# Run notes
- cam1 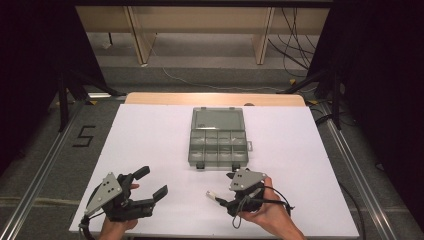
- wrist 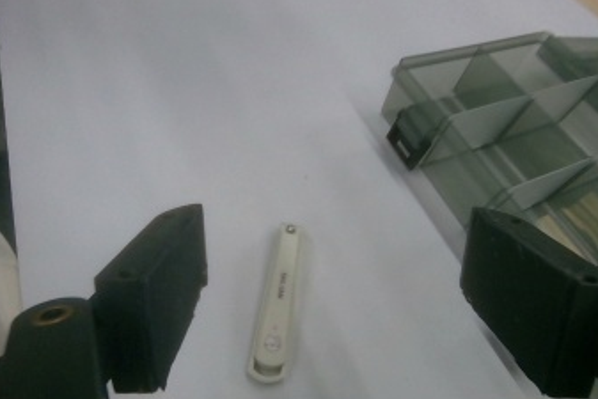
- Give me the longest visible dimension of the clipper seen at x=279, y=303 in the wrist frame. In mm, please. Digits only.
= 70
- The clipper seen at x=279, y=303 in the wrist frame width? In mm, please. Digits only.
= 16
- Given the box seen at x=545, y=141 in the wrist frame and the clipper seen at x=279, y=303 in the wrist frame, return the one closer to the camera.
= clipper
